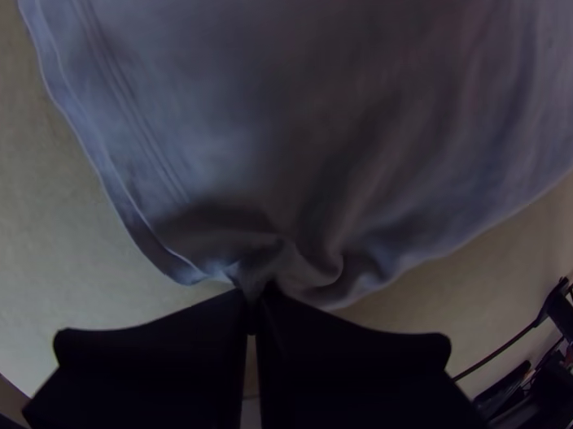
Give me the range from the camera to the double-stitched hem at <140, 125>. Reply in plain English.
The distance from the camera to the double-stitched hem at <140, 125> is 7.8 centimetres.
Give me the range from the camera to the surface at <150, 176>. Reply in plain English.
The distance from the camera to the surface at <150, 176> is 8.6 centimetres.
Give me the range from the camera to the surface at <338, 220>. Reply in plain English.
The distance from the camera to the surface at <338, 220> is 10.3 centimetres.
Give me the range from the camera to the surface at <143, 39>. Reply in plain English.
The distance from the camera to the surface at <143, 39> is 6.6 centimetres.
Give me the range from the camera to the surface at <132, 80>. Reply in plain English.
The distance from the camera to the surface at <132, 80> is 7.1 centimetres.
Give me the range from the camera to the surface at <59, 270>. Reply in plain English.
The distance from the camera to the surface at <59, 270> is 10.2 centimetres.
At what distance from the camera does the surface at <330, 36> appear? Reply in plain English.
The photo places the surface at <330, 36> at a depth of 7.4 centimetres.
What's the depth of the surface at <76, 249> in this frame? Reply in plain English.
The distance between the lens and the surface at <76, 249> is 9.8 centimetres.
